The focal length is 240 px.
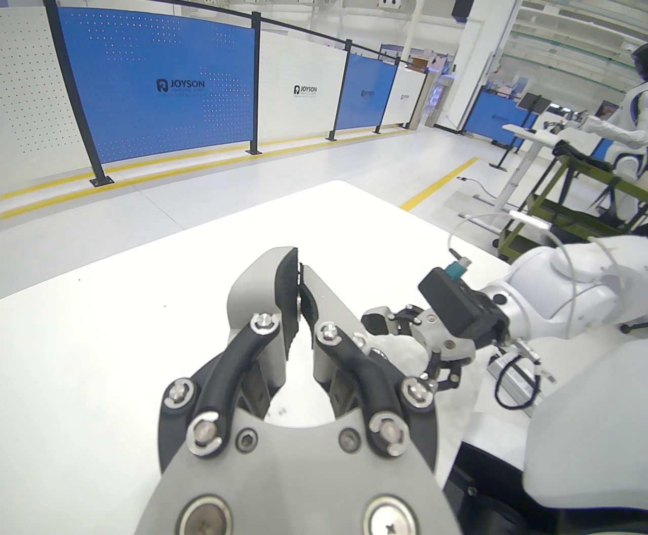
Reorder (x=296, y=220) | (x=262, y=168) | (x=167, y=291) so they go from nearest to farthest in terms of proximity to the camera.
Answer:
(x=167, y=291)
(x=296, y=220)
(x=262, y=168)

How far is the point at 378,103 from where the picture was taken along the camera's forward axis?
3.750 meters

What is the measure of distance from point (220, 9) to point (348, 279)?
240.5 cm

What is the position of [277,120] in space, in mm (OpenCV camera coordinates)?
(-327, -1644, 2613)

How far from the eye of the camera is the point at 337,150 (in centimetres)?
303.6

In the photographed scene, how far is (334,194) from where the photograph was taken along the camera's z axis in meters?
0.742

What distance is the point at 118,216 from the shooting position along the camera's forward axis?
4.757ft

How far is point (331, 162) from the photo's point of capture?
2.689 meters

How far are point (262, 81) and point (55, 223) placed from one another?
2.058 metres

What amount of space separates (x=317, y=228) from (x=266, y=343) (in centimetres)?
52.8

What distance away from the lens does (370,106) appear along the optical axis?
365.6 centimetres

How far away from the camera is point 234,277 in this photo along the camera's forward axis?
0.439 m

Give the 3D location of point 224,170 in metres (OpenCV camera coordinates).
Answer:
(-0.726, -0.881, 2.108)

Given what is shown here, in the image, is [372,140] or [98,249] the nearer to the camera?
[98,249]

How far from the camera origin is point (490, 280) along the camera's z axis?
0.560m

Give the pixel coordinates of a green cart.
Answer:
(541, 198)

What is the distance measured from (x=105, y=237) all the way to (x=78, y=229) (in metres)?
0.176

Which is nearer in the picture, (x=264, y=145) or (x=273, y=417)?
(x=273, y=417)
